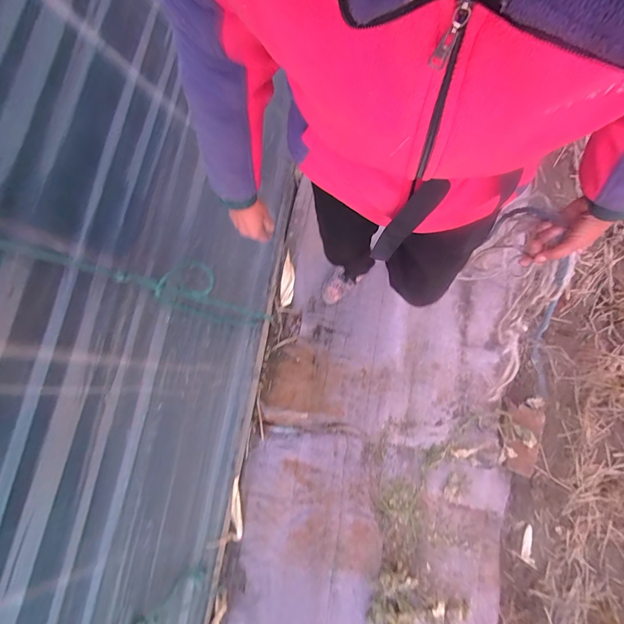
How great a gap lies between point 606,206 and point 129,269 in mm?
867

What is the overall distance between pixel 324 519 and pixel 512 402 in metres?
0.81

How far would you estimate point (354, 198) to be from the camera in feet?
1.67

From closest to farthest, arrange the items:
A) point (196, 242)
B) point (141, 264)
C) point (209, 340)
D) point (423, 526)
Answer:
point (141, 264), point (196, 242), point (209, 340), point (423, 526)

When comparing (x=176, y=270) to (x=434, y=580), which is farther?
(x=434, y=580)

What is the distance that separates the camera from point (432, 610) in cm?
105.0

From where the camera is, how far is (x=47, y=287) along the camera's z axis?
0.64m

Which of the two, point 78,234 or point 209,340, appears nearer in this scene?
point 78,234

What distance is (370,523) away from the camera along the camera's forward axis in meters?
1.11

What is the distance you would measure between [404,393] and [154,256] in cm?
89.6

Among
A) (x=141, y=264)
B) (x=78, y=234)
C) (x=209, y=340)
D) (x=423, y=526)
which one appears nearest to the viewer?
(x=78, y=234)

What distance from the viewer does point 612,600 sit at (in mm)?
1222

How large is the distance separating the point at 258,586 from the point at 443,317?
1061 millimetres

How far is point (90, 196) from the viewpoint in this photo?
2.252 feet

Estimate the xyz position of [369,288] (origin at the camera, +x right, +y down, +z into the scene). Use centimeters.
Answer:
(20.6, -8.3, 121.7)

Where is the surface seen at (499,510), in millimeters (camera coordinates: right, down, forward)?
(647, 688, 1176)

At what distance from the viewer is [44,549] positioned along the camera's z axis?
0.68 m

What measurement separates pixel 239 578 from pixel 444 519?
0.68 metres

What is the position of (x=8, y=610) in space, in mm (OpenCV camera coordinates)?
(-561, 552, 629)

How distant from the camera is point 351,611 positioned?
3.460 ft

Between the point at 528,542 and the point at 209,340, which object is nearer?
the point at 209,340

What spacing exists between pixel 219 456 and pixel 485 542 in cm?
92.5

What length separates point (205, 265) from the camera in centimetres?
94.3
